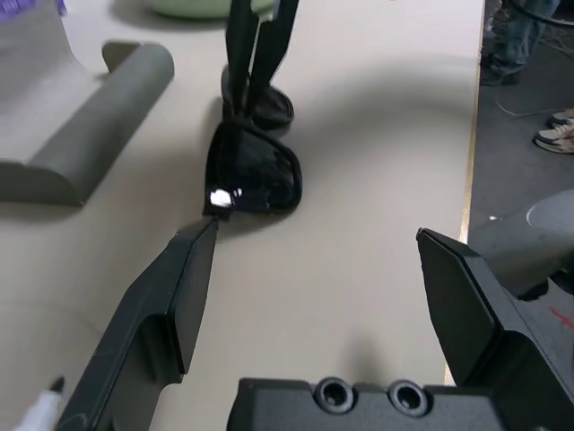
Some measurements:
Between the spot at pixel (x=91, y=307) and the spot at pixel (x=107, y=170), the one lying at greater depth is the spot at pixel (x=107, y=170).
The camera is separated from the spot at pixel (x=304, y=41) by 35.6 cm.
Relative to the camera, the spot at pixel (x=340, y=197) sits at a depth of 20.3 cm.
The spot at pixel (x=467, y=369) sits 8.7 cm from the camera.
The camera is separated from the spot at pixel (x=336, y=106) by 27.1 cm.
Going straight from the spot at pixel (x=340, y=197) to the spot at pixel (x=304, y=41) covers 22.5 cm.
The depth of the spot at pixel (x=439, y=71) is 31.6 cm.
